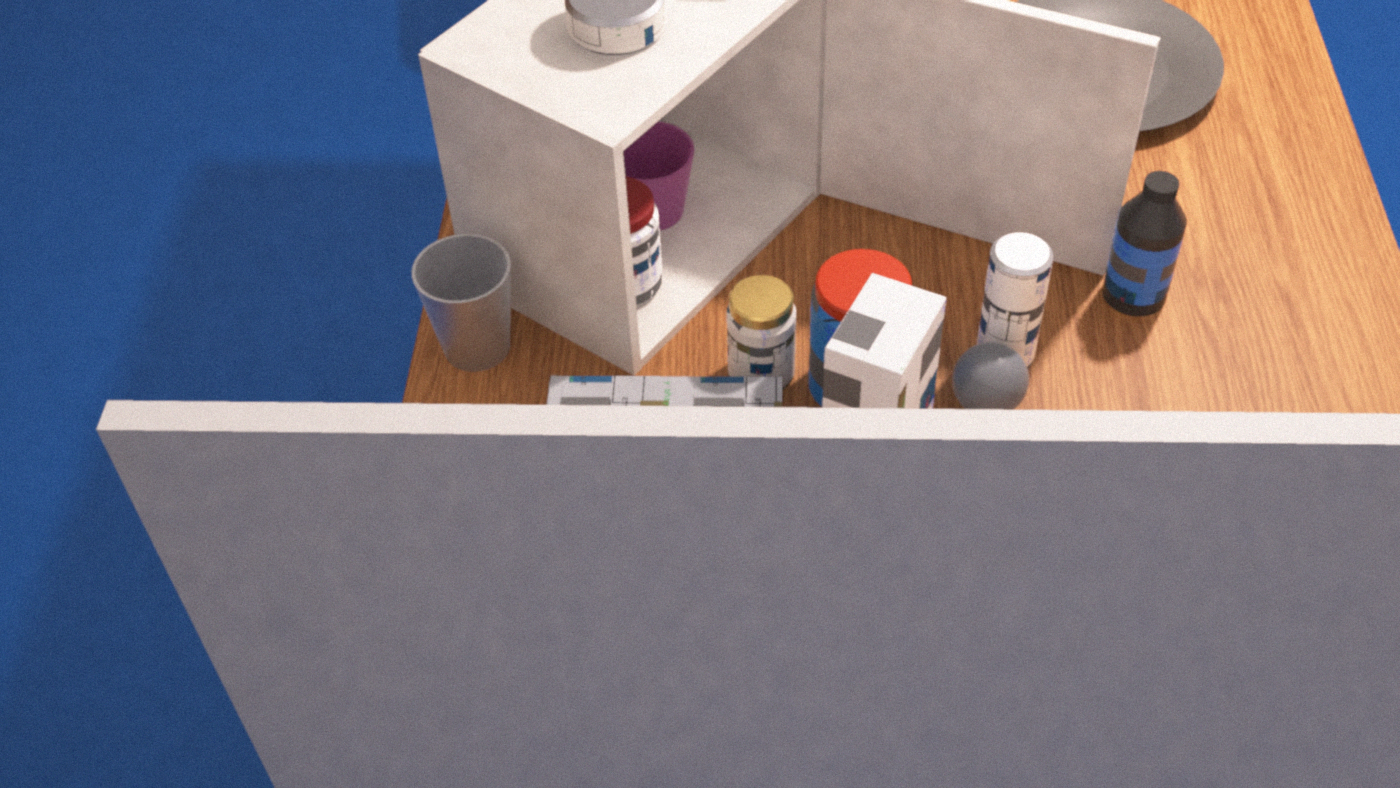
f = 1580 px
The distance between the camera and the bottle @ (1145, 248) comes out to 1.4 m.
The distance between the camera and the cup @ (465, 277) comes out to 1.5 m.
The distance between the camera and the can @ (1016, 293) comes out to 1.3 m.
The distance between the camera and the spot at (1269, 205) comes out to 1.6 m.
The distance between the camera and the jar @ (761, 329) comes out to 1.4 m.
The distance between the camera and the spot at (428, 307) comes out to 1.4 m.
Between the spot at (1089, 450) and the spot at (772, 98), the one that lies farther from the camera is the spot at (772, 98).
